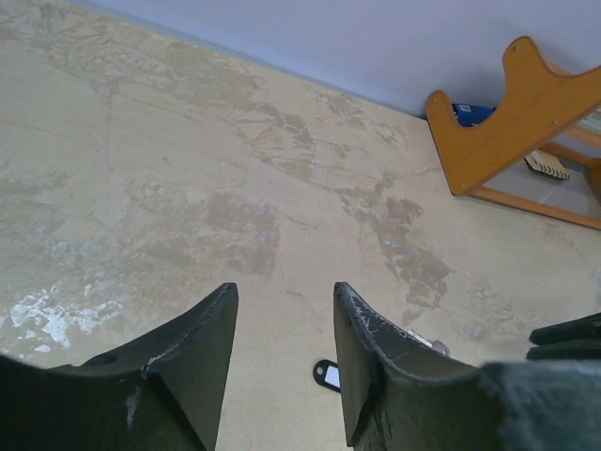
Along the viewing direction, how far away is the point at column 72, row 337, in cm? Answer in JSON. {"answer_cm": 25.2}
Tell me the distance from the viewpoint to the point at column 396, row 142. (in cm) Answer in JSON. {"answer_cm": 53.3}
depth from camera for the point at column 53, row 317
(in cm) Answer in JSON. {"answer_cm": 25.2}
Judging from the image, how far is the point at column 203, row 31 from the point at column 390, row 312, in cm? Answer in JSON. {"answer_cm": 41.9}
